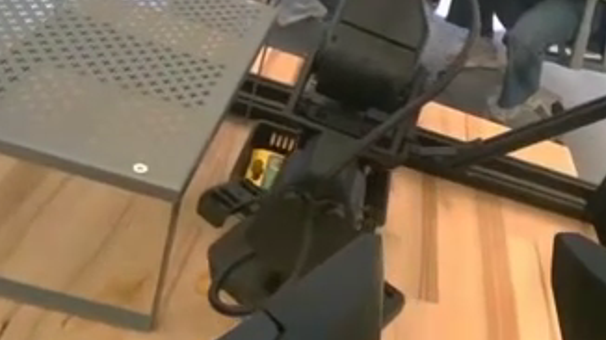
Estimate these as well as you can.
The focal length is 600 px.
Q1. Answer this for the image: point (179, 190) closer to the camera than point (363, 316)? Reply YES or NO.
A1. NO

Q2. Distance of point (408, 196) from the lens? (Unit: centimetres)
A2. 72.2

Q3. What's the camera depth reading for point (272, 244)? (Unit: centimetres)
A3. 37.5

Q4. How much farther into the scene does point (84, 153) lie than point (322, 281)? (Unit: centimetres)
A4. 33.9

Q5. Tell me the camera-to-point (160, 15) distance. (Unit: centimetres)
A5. 59.2

